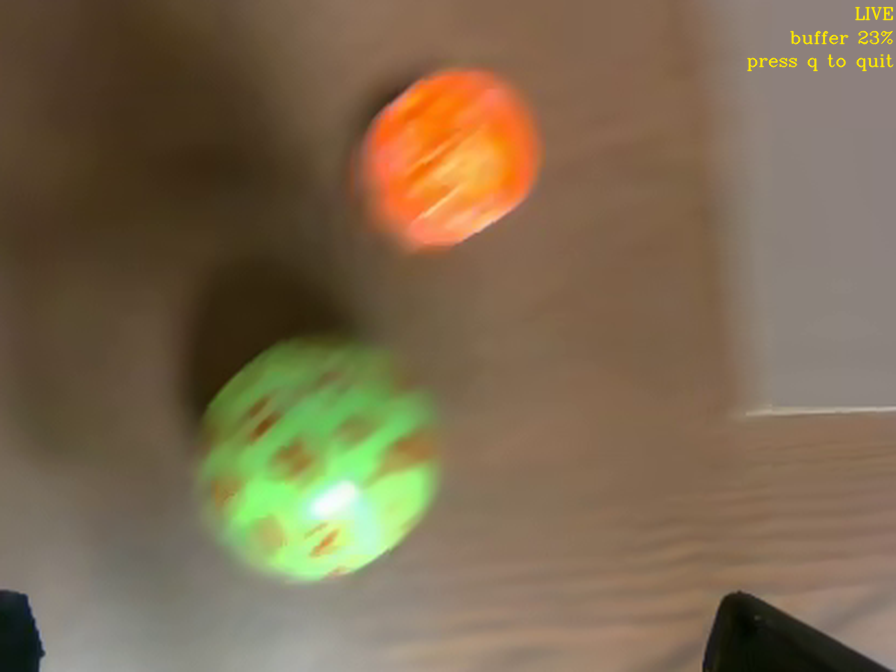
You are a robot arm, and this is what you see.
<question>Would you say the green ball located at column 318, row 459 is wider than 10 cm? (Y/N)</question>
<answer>N</answer>
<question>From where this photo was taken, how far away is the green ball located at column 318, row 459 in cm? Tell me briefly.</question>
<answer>About 16.8 cm from the camera.</answer>
